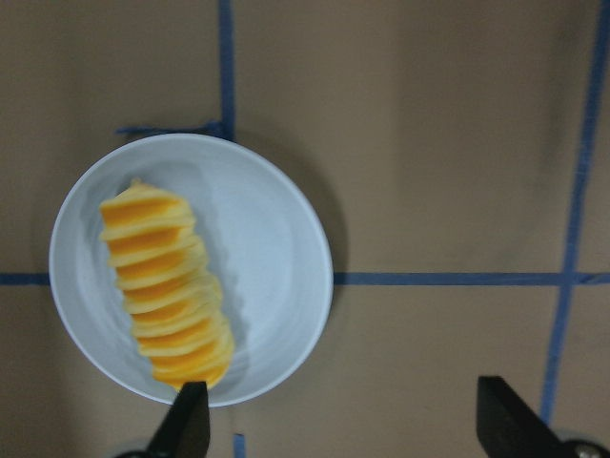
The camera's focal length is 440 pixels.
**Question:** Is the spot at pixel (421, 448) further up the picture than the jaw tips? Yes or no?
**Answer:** no

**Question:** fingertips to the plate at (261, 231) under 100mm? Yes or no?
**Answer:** no

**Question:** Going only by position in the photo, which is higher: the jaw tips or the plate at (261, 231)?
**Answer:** the plate at (261, 231)

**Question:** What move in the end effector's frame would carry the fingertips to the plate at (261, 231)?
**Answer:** 46mm left, 38mm up, 169mm forward

